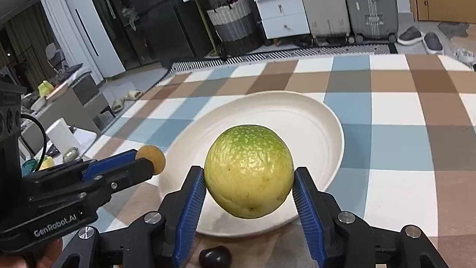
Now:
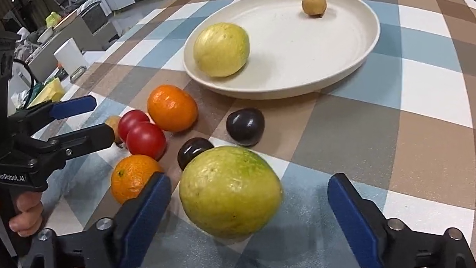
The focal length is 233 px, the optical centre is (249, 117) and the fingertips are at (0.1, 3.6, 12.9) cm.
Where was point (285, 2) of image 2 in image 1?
[258, 108]
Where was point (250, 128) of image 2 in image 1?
[219, 263]
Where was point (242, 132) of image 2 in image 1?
[212, 267]
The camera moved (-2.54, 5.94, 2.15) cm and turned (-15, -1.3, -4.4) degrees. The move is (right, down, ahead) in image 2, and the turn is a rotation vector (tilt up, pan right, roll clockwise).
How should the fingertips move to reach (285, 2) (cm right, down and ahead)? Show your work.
In image 1: (258, 108)
Lens distortion: too large to triangulate
Depth by eye ≈ 27.4 cm
Right of the camera ≈ 4.7 cm
Down from the camera ≈ -14.9 cm
From the fingertips = (right, down, depth) − fingertips = (4.7, -14.9, 27.4) − (0.1, 3.6, 12.9) = (4.6, -18.5, 14.5) cm
Would the fingertips close on that exact spot? no
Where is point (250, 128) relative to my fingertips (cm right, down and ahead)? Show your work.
In image 1: (219, 263)
Lens distortion: too large to triangulate
Depth by eye ≈ 14.8 cm
Right of the camera = (x − centre x) × depth / focal length = (250 − 249) × 14.8 / 233 = 0.1 cm
Down from the camera = (y − centre y) × depth / focal length = (128 − 117) × 14.8 / 233 = 0.7 cm
From the fingertips = (right, down, depth) − fingertips = (0.1, 0.7, 14.8) − (0.1, 3.6, 12.9) = (0.0, -2.9, 1.9) cm
Would the fingertips close on that exact spot? no
